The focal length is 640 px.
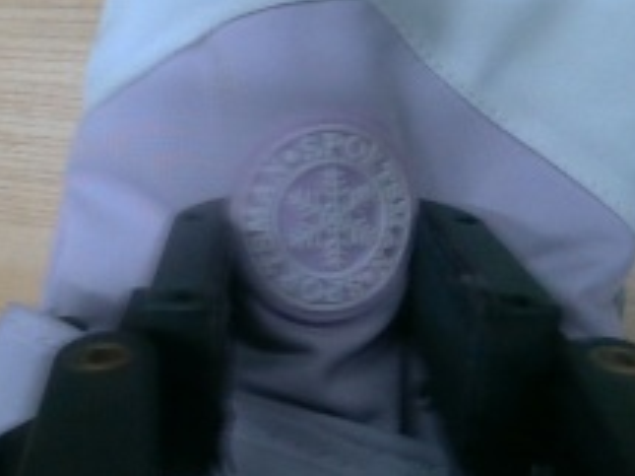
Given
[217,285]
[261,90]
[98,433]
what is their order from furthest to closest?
[261,90] > [217,285] > [98,433]

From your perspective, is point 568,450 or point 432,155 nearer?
point 568,450

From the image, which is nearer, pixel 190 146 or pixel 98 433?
pixel 98 433

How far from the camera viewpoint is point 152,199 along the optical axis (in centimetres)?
10.6

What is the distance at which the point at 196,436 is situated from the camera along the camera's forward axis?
72 mm

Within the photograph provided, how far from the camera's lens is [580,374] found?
0.070m

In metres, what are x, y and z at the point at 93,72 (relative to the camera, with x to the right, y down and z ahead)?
(-0.042, -0.031, 0.116)

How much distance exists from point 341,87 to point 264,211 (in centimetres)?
2.2

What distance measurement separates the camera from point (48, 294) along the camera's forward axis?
112 mm

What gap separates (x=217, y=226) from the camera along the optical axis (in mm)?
91

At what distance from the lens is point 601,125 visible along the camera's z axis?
10.1 centimetres

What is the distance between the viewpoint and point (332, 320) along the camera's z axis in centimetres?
8.9

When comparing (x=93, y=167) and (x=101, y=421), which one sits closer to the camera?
(x=101, y=421)

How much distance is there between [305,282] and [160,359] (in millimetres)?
26

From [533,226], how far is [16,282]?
0.337ft

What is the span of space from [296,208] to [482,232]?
0.026 m

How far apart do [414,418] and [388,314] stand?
0.015m

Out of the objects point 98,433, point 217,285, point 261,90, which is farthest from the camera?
point 261,90

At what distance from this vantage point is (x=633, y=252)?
0.105 meters

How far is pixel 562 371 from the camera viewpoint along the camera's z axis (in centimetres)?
7.3

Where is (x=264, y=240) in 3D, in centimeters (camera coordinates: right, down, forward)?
(-0.8, 0.0, 9.0)

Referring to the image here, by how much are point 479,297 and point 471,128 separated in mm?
35

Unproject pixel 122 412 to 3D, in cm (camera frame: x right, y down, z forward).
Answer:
(-1.8, 1.6, 5.9)
